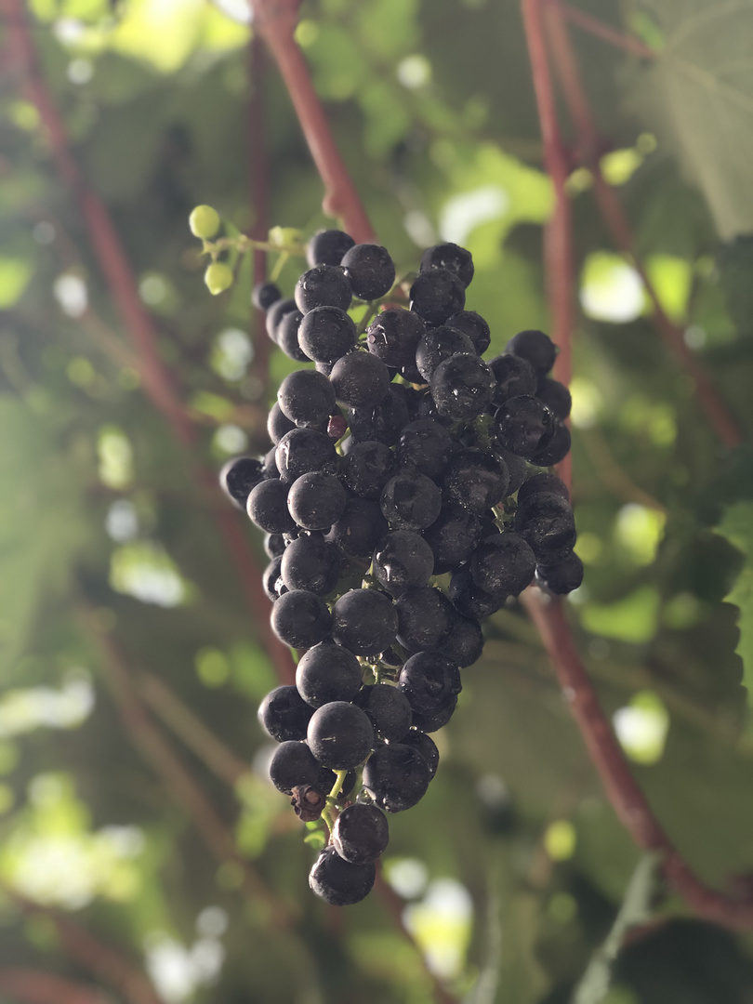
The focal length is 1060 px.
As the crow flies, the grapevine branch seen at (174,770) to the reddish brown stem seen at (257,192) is twenty-one centimetres.
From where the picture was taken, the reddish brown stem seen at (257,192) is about thirty-five centimetres away.
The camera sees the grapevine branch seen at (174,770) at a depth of forty centimetres.
